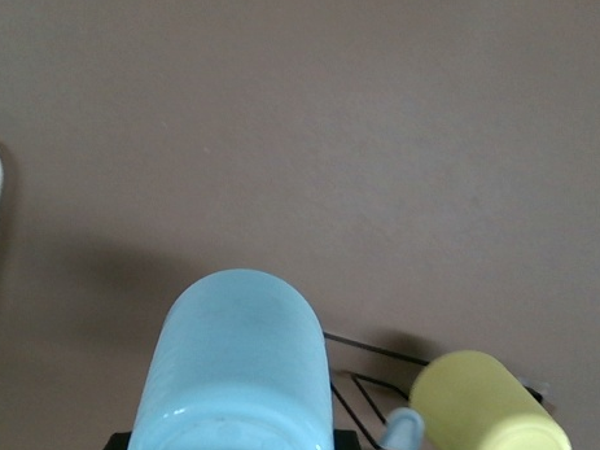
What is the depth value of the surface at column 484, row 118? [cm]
Approx. 43.1cm

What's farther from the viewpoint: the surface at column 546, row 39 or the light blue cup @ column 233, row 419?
The surface at column 546, row 39

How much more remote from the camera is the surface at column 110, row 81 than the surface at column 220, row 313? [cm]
Approx. 21.4cm

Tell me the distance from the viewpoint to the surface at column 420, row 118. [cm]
Approx. 42.3cm

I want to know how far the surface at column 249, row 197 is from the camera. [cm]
Approx. 40.6cm

